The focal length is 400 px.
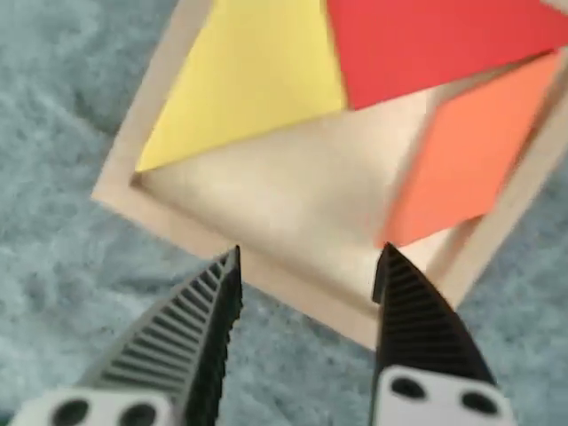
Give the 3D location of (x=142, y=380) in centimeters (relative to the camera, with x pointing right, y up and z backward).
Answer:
(-2.5, -3.3, -7.8)

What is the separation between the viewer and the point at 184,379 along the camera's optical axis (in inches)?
3.07

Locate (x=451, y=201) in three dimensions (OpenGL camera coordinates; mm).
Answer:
(52, 2, -120)

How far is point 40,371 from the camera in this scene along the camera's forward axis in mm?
151

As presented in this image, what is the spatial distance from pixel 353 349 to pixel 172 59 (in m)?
0.108

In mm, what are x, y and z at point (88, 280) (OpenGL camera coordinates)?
(-65, -25, -140)

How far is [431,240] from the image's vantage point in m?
0.128

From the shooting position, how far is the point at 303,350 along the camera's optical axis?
0.139m

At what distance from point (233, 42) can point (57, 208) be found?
0.080 m

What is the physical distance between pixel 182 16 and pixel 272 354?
11.0 centimetres

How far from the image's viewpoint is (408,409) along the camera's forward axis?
2.59 inches

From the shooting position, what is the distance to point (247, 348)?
0.140 m

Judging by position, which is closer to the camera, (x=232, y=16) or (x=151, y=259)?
(x=232, y=16)

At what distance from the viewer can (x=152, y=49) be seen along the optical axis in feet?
0.399

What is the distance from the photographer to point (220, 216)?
0.129 meters

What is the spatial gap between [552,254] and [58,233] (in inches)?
6.28

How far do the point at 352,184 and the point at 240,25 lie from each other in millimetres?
56

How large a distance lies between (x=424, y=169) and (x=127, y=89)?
9.3 centimetres

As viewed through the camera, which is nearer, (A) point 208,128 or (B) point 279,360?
(A) point 208,128

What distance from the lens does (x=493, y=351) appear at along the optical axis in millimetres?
134
